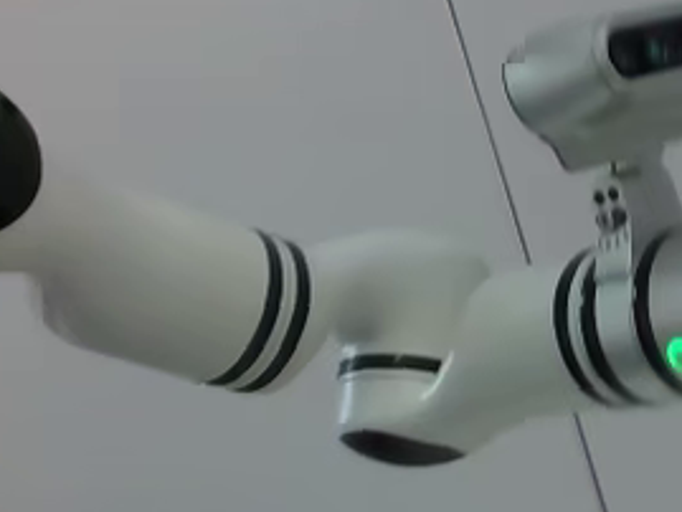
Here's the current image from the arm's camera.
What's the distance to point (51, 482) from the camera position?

Its depth is about 32.7 inches.

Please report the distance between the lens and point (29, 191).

I'd estimate 19.2 inches.

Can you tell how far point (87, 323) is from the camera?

It's about 20.8 inches away.

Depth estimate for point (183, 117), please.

32.8 inches or so.

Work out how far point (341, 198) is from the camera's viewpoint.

That's 32.8 inches.

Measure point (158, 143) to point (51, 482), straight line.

My estimate is 7.4 inches.

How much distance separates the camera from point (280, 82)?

32.8 inches or so.

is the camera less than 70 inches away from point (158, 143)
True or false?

True

